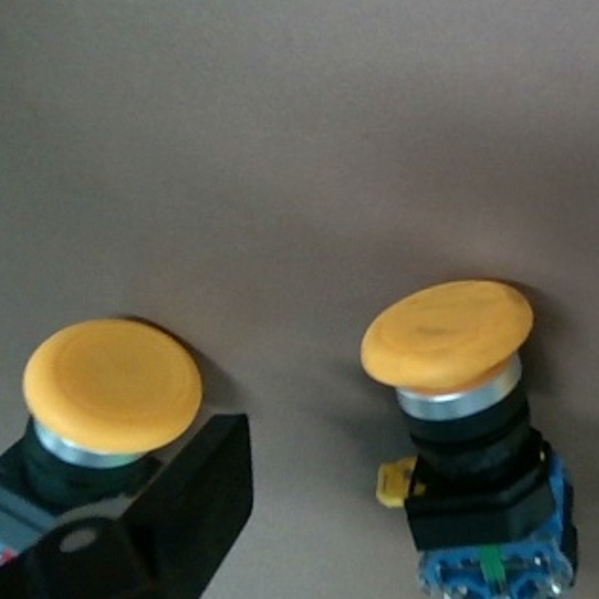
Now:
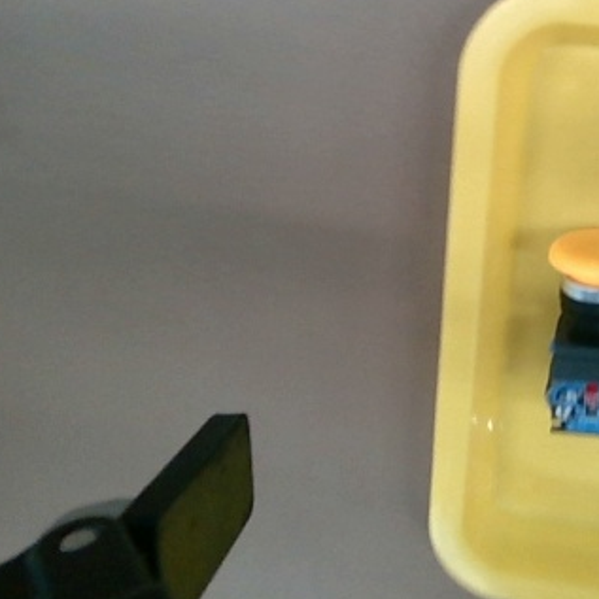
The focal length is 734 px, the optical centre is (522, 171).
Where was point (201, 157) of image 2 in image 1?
[455, 202]
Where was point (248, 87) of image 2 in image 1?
[586, 103]
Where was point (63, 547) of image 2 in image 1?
on the gripper
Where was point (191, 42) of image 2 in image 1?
out of view
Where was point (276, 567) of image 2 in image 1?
out of view
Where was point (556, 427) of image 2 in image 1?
out of view
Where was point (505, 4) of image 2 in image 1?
out of view
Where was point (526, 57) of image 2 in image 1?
out of view
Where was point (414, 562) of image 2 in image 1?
out of view
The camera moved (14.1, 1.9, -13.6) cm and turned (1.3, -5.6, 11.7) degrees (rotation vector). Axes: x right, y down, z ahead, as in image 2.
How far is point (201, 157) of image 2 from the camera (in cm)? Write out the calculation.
In image 1: (455, 202)
Lens distortion: small
With the camera's turn undone = (455, 202) rotated by (-1.3, 5.6, -11.7) degrees = (536, 224)
Disparity in x = 536 - 201 = 335 px
Pixels from centre = 536 - 522 = 14 px
Depth = (focal length * move right - pixels from centre * move ahead) / disparity = (734 * 14.1 - 14 * (-13.6)) / 335 = (10349.4 - (-190.4)) / 335 = 10539.8 / 335 = 31.5 cm
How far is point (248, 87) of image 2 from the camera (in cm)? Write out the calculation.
In image 1: (586, 103)
Lens distortion: small
With the camera's turn undone = (586, 103) rotated by (-1.3, 5.6, -11.7) degrees = (645, 100)
Disparity in x = 645 - 248 = 397 px
Pixels from centre = 645 - 522 = 123 px
Depth = (focal length * move right - pixels from centre * move ahead) / disparity = (734 * 14.1 - 123 * (-13.6)) / 397 = (10349.4 - (-1672.8)) / 397 = 12022.2 / 397 = 30.3 cm
